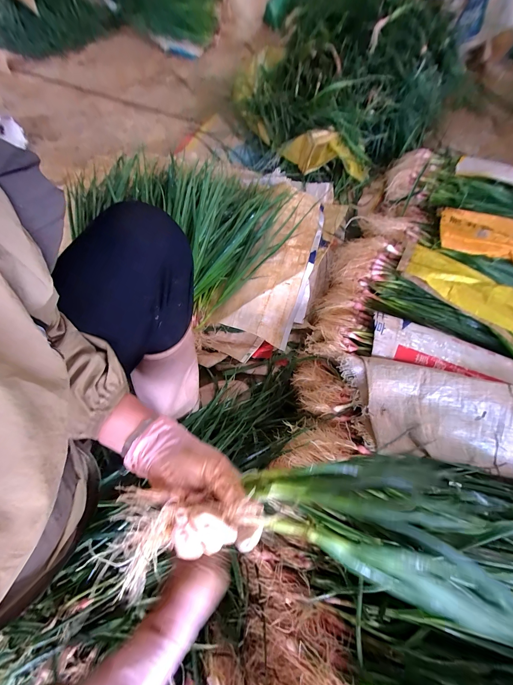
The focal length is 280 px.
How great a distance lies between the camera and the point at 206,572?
1.118 ft

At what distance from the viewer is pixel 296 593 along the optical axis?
1.371ft

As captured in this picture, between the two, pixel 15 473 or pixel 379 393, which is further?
pixel 379 393

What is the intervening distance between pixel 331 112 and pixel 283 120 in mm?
182

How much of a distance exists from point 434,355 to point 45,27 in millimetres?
2099

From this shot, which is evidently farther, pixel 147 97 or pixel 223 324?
pixel 147 97

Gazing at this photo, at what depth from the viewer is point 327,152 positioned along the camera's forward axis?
106.5cm

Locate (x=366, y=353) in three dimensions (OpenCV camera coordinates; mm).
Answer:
(230, 23, 596)

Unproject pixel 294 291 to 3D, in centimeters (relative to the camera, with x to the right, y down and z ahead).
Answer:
(10.1, -13.7, 75.5)

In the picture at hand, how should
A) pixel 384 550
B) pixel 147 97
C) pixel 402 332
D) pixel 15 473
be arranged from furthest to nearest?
pixel 147 97 > pixel 402 332 > pixel 384 550 > pixel 15 473

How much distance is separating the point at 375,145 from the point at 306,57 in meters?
0.41

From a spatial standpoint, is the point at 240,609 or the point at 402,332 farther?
the point at 402,332

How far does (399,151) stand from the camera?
1076mm

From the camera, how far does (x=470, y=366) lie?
21.95 inches

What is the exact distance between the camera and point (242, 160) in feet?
3.71

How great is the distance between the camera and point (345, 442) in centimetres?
48.6

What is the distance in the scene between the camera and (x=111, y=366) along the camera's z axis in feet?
1.07

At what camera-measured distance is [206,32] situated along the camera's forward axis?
5.150 feet

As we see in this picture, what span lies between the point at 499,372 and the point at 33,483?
0.72 metres

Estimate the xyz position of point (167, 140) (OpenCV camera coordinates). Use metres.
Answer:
(-0.377, -0.849, 1.175)

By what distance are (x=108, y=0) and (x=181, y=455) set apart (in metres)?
2.26

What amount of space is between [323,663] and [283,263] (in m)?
0.76

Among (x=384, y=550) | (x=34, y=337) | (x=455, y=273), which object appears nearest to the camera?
(x=34, y=337)
